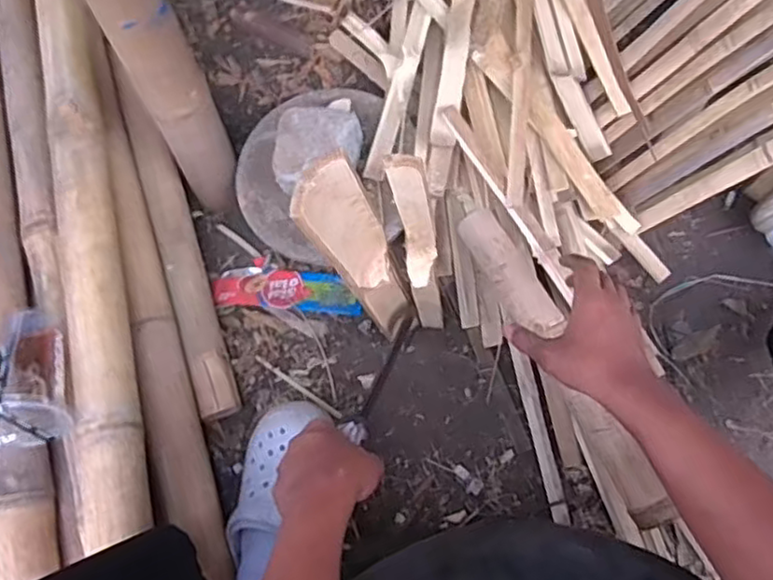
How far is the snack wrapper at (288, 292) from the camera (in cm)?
90.5
